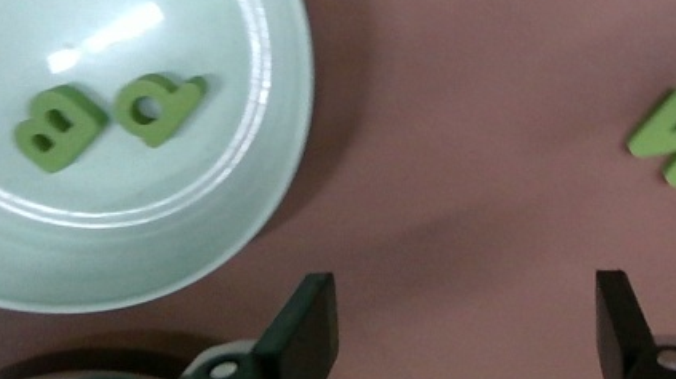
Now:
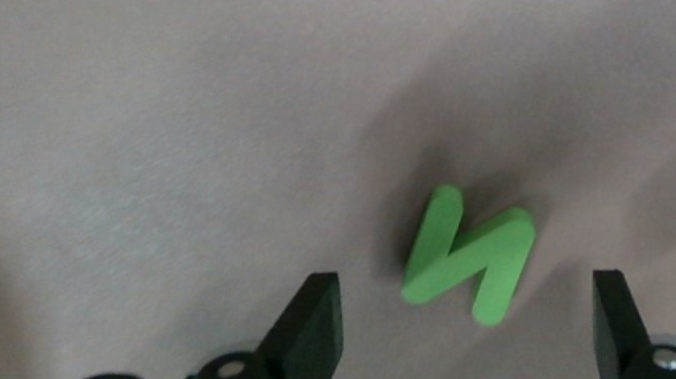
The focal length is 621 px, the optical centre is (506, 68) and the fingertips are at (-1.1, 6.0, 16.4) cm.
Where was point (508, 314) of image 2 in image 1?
out of view
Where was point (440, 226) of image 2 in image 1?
[671, 110]
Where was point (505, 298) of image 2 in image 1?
out of view
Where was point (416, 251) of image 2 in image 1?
[649, 122]
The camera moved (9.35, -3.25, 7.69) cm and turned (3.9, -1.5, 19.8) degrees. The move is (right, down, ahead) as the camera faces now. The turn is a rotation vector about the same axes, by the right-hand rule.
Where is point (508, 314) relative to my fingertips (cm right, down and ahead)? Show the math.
Match in image 1: out of view, so can't triangulate
Estimated depth ≈ 17.7 cm
Right of the camera = (x - centre x) * depth / focal length = (508 - 506) * 17.7 / 621 = 0.1 cm
Down from the camera = (y - centre y) * depth / focal length = (314 - 68) * 17.7 / 621 = 7.0 cm
Offset = (right, down, depth) - fingertips = (0.1, 7.0, 17.7) - (-1.1, 6.0, 16.4) = (1.2, 1.0, 1.3) cm
If I closed now, would that point be between the fingertips? maybe
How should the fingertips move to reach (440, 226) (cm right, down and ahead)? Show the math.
Match in image 1: (671, 110)
Lens distortion: small
Without the rotation = (671, 110) rotated by (-3.9, 1.5, -19.8) degrees = (701, 90)
Disparity in x = 701 - 440 = 261 px
Pixels from centre = 701 - 506 = 195 px
Depth = (focal length * move right - pixels from centre * move ahead) / disparity = (621 * 9.35 - 195 * 7.69) / 261 = (5806.35 - 1499.55) / 261 = 4306.8 / 261 = 16.5 cm
Right of the camera = (x - centre x) * depth / focal length = (440 - 506) * 16.5 / 621 = -1.8 cm
Down from the camera = (y - centre y) * depth / focal length = (226 - 68) * 16.5 / 621 = 4.2 cm
Offset = (right, down, depth) - fingertips = (-1.8, 4.2, 16.5) - (-1.1, 6.0, 16.4) = (-0.7, -1.8, 0.1) cm
If I closed now, would that point be between the fingertips? maybe
